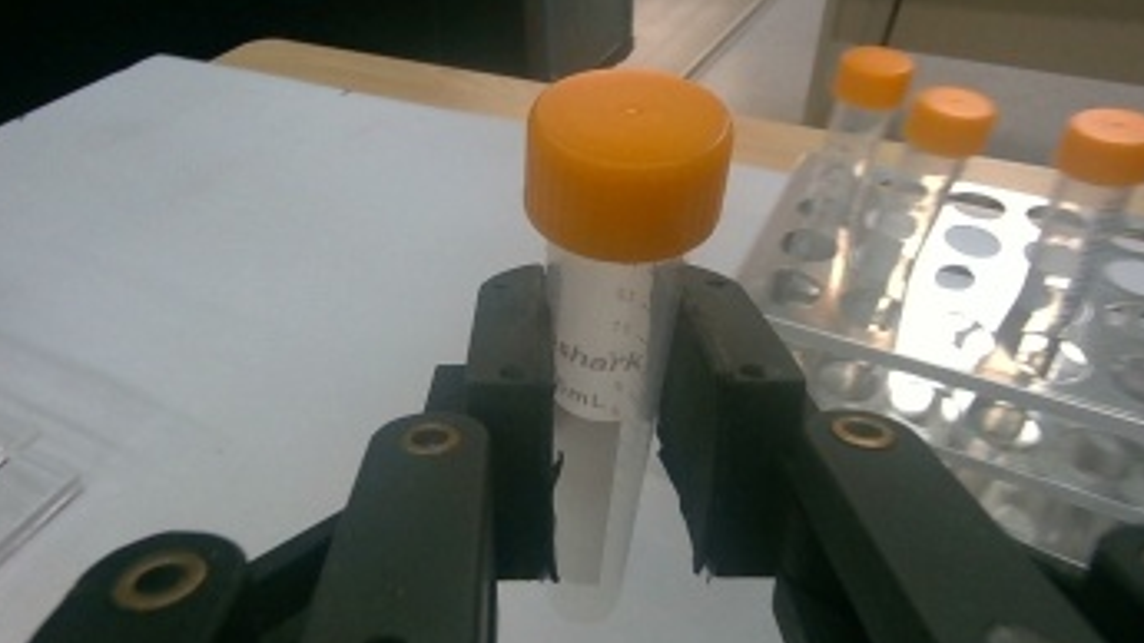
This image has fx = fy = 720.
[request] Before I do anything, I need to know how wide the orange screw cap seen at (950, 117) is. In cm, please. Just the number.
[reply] 2.0
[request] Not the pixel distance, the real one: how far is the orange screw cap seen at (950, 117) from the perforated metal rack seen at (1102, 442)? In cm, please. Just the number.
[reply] 9.4
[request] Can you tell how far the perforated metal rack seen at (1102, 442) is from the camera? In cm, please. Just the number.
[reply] 18.7
